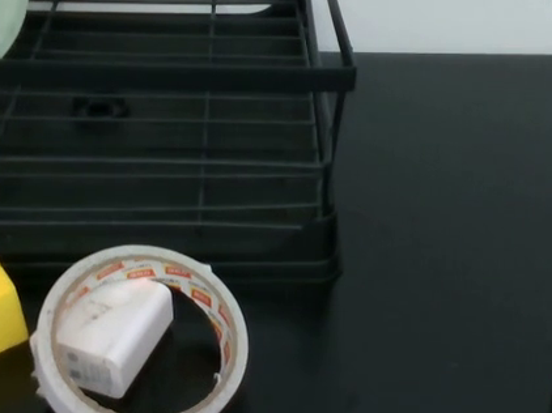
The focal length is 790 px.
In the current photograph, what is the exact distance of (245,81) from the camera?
0.376 meters

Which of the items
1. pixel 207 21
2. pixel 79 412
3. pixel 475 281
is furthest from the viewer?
pixel 207 21

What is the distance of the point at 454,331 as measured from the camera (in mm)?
433

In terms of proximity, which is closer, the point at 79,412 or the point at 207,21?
the point at 79,412

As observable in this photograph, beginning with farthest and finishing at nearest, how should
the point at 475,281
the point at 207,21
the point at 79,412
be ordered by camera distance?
the point at 207,21 > the point at 475,281 > the point at 79,412

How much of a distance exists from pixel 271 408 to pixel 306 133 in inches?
9.01

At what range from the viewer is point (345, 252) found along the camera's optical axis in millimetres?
476

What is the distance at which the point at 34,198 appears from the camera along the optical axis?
0.489 m

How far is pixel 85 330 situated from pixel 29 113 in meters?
0.228

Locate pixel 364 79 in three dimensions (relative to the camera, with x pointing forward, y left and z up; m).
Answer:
(0.635, -0.071, 0.102)

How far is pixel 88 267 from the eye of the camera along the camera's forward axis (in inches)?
15.55

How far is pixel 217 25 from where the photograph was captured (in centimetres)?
68.1

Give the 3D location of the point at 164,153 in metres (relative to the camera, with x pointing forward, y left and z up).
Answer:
(0.531, 0.075, 0.035)

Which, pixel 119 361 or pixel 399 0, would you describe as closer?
pixel 119 361

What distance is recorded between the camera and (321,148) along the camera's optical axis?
0.510 meters

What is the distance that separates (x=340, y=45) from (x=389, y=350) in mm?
164

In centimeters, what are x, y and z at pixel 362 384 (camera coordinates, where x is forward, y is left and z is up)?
(40.2, -4.4, -9.1)

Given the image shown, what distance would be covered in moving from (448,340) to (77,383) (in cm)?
19.4

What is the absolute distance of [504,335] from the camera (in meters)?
0.434

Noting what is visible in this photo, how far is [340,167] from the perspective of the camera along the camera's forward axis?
542 millimetres

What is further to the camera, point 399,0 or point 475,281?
point 399,0

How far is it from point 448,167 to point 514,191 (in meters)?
0.047

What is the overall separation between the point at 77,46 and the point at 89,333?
325mm
